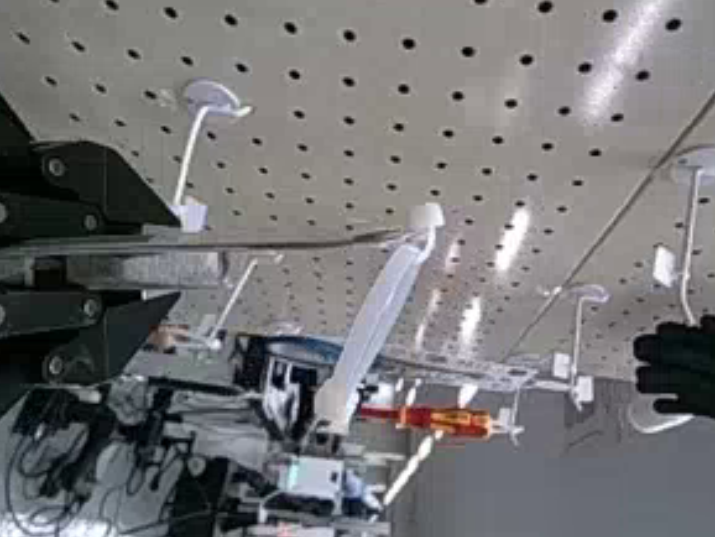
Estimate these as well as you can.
[request] Measure how far the point at 481,295 and the point at 362,97 are from each other. Answer in centimeters. Answer in a sentence.
[reply] The distance of the point at 481,295 from the point at 362,97 is about 25.0 cm.
[request] Q: distance between the point at 315,162 and the point at 186,449? Answer in centimeters. Answer in a sentence.
[reply] distance from the point at 315,162 to the point at 186,449 is roughly 330.5 cm
[request] Report the point-to-point distance between the point at 352,171 and the point at 496,310. Answer in centimeters. Answer in a sentence.
[reply] The distance of the point at 352,171 from the point at 496,310 is about 23.2 cm.
[request] Say the depth of the point at 315,162. Answer in centimeters. Answer in a sentence.
[reply] Relative to the camera, the point at 315,162 sits at a depth of 34.7 cm.
